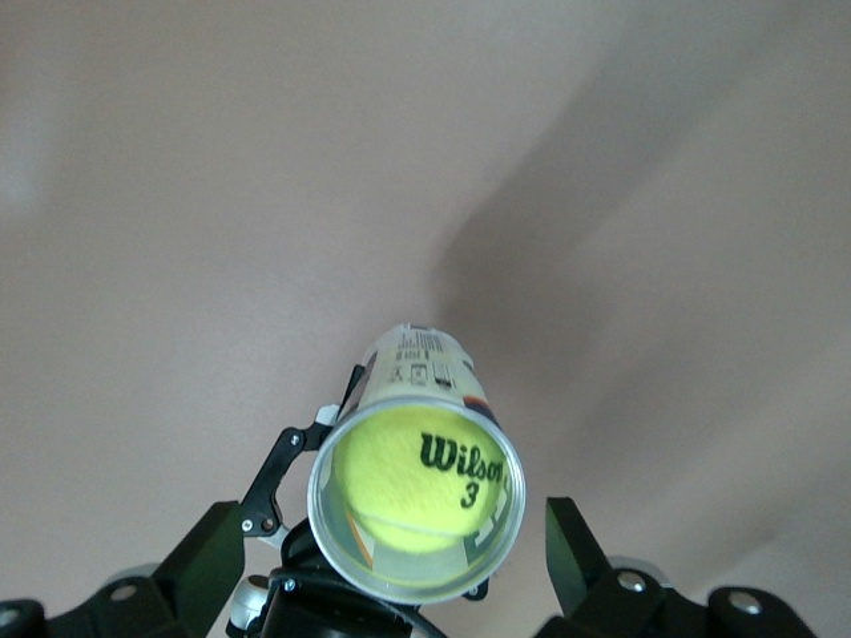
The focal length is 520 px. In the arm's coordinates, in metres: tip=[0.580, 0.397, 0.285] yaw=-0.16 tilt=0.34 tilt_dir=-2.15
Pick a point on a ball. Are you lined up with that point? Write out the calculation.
Ball: at (414, 487)
Spot straight below the gripper: (411, 442)
Gap right in the picture ≈ 0.002 m
Gap up in the picture ≈ -0.016 m
Picture right, in the arm's axes = (cos(yaw), sin(yaw)) = (cos(-0.16), sin(-0.16)) = (0.987, -0.159)
Picture up, in the arm's axes = (-sin(yaw), cos(yaw)) = (0.159, 0.987)
Move = gap right × picture right + gap up × picture up = 0.002 × (0.987, -0.159) + (-0.016) × (0.159, 0.987) = (-0.001, -0.016) m
New position = tip + move = (0.580, 0.397) + (-0.001, -0.016) = (0.579, 0.381) m
Distance to move = √((-0.001)² + (-0.016)²) = 0.016 m
Lined up (within 0.02 m)? 0.016 < 0.02, so yes
